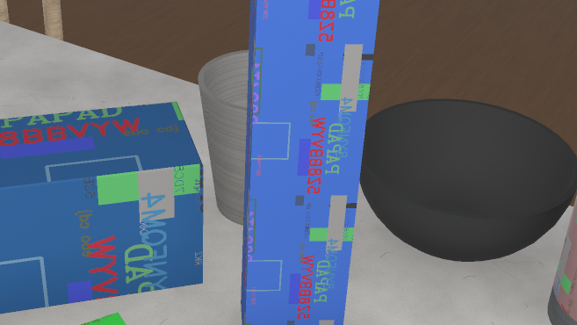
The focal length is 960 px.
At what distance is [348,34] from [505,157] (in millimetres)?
230

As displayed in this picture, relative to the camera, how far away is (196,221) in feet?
1.536

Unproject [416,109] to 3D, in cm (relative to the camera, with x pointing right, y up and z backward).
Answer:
(7.5, 3.1, -55.9)

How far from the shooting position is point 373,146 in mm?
544

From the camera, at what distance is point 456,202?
0.558m

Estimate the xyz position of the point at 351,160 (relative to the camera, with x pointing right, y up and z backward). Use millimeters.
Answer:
(26, 1, -391)

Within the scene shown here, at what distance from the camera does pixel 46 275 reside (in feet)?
1.506

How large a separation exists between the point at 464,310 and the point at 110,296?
0.178m

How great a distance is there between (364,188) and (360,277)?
47mm

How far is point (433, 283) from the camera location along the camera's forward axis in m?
0.502

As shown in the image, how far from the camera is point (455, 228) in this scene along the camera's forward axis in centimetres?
47.0

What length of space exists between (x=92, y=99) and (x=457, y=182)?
0.822 ft

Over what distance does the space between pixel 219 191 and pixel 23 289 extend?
0.406 ft

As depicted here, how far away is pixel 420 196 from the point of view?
559 mm

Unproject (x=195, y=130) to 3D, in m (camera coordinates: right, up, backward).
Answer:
(-0.060, 0.021, -0.618)

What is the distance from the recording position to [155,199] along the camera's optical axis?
17.88 inches

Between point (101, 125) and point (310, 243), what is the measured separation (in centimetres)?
13.2

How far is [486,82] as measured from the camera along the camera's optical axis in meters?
2.158
